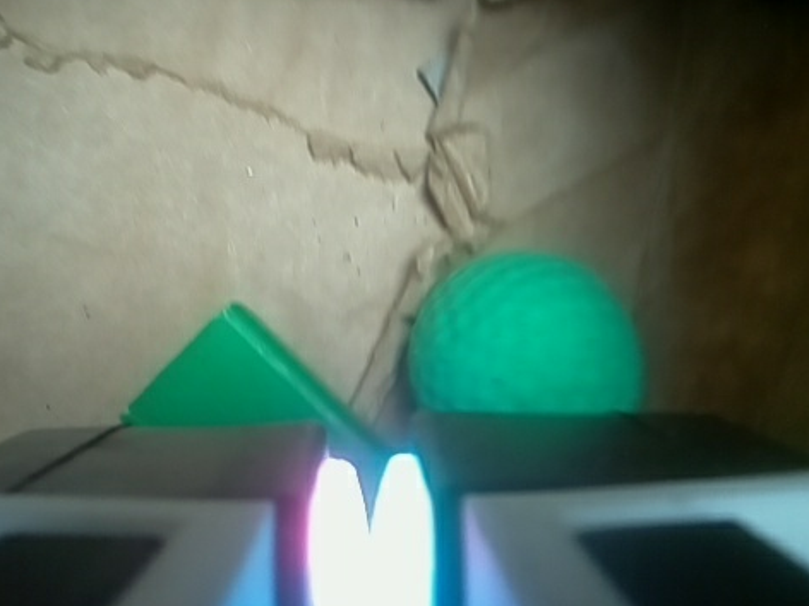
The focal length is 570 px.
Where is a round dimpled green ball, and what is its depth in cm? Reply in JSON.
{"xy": [521, 332], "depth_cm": 8.6}
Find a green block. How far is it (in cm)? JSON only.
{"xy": [235, 375], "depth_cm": 9.8}
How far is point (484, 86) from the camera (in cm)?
12.1
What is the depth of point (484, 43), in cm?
11.7
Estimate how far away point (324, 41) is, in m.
0.12
